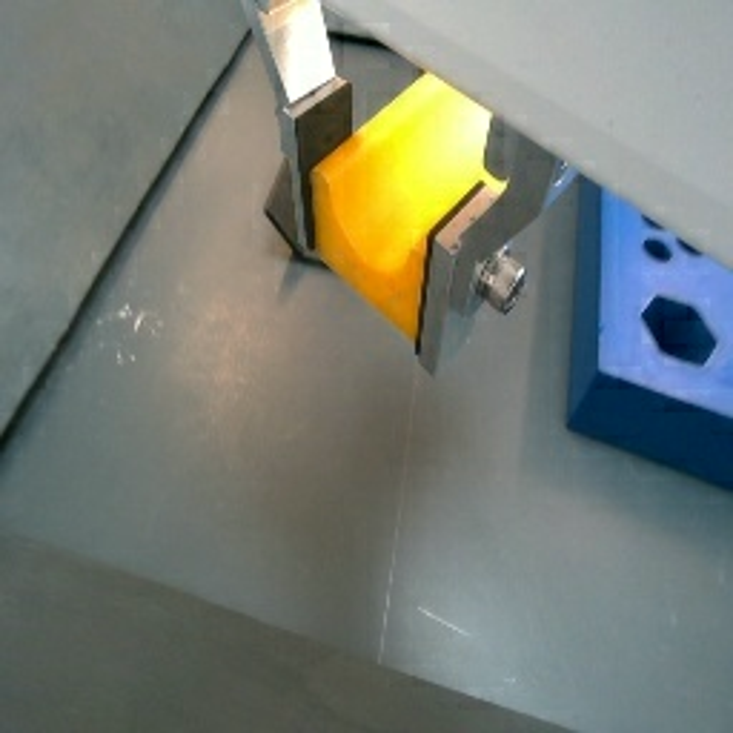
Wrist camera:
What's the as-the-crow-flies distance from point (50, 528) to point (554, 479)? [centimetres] 30.4
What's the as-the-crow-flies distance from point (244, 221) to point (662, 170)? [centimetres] 36.2
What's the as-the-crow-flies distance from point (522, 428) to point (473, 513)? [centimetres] 6.0
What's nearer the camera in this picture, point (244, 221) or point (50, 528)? point (50, 528)
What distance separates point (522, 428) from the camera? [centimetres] 29.6
